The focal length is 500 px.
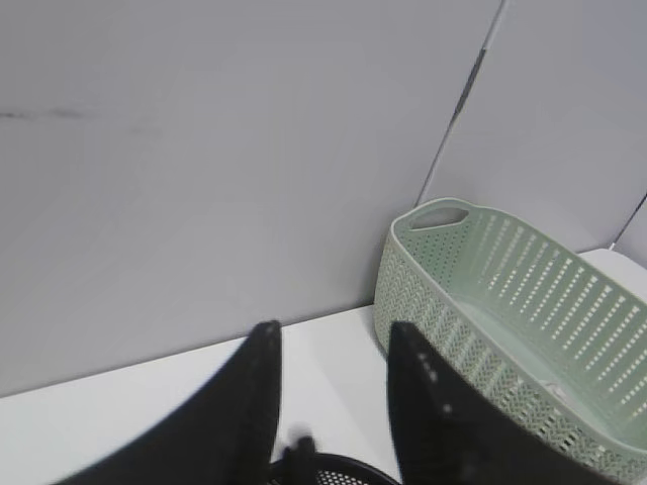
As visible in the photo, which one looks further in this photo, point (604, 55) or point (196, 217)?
point (604, 55)

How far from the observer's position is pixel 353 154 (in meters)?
0.30

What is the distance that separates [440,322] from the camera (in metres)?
0.30

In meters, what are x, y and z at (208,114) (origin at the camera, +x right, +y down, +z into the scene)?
(-0.055, -0.053, 0.240)

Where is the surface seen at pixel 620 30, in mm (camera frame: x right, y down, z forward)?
(217, -141, 366)

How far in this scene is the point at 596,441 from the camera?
0.775 ft

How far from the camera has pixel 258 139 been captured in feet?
0.86

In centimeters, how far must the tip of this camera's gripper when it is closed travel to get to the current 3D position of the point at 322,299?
25.8

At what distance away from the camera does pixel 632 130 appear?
0.46 m

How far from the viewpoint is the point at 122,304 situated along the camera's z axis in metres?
0.28

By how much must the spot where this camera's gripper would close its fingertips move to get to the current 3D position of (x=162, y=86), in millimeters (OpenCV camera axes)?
(-74, -93, 100)

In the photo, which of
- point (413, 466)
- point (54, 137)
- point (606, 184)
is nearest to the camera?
point (413, 466)

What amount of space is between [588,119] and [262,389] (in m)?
0.41

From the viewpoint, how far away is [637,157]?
1.649 feet

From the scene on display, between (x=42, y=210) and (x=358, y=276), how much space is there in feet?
0.73

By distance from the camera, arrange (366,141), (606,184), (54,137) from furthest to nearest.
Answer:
(606,184) → (366,141) → (54,137)

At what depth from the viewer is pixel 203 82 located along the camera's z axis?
9.04 inches

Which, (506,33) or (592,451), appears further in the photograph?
(506,33)

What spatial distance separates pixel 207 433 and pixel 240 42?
0.634ft

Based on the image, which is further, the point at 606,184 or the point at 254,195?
the point at 606,184

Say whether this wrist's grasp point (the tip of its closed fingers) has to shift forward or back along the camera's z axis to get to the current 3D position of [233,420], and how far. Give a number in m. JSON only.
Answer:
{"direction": "back", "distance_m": 0.044}

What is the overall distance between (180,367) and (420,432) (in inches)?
10.18

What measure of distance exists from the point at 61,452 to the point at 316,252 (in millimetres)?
182

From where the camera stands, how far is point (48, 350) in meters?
0.27

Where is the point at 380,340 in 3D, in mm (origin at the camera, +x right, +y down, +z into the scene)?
(43, 87, 372)

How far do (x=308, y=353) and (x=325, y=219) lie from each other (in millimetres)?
100

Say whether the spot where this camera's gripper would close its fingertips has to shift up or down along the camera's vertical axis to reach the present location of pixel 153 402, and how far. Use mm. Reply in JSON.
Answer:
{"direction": "down", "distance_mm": 72}
